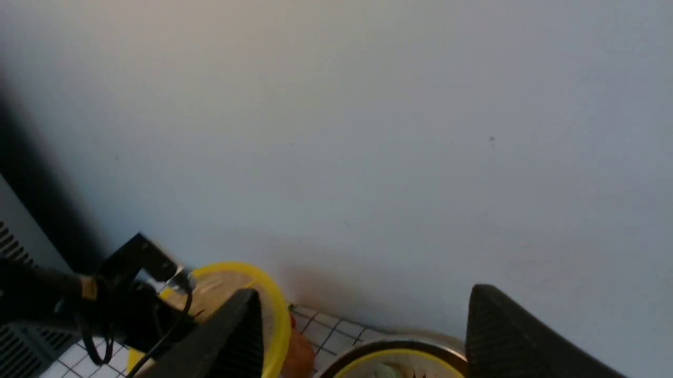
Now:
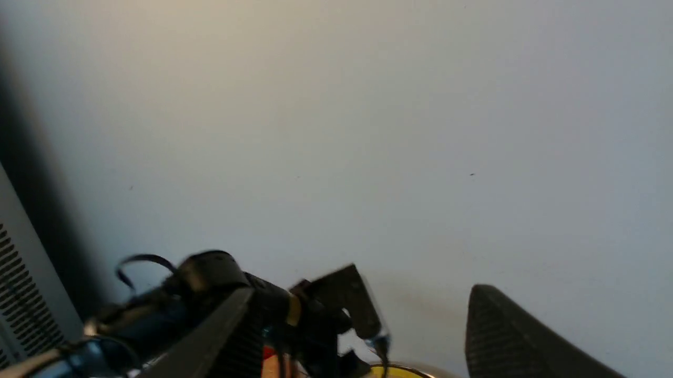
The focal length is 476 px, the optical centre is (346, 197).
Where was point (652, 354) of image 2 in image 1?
out of view
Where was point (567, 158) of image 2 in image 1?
[612, 113]
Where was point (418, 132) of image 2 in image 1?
[425, 86]
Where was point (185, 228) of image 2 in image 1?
[177, 197]
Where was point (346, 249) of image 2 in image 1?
[350, 220]
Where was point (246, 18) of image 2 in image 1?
out of view
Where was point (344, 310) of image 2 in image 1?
moved
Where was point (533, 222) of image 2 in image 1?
[567, 190]
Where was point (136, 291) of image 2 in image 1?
hidden
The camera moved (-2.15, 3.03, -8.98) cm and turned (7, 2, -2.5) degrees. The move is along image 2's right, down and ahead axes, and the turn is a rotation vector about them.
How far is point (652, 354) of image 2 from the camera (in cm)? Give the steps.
Match in image 1: out of view, so can't triangulate
Depth by eye: about 56.7 cm
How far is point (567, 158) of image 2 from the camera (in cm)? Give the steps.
Match in image 1: (612, 113)
Lens distortion: small
With the camera's turn undone = (612, 113) rotated by (-7, -2, 2.5) degrees = (590, 184)
Parallax in y = 184 - 158 = 26 px
Pixels from centre = 184 - 197 = -13 px
Depth = (focal length * move down - pixels from centre * move ahead) / parallax = (476 * 3.03 - (-13) * (-8.98)) / 26 = (1442.28 - 116.74) / 26 = 1325.54 / 26 = 51.0 cm
